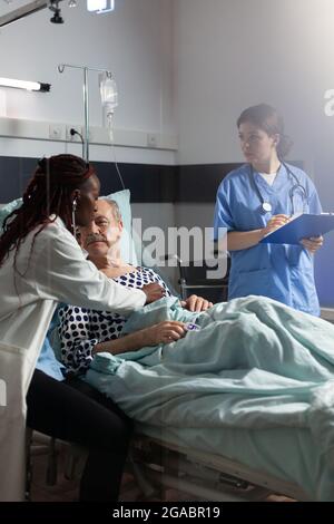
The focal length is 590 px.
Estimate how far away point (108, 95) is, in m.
1.606
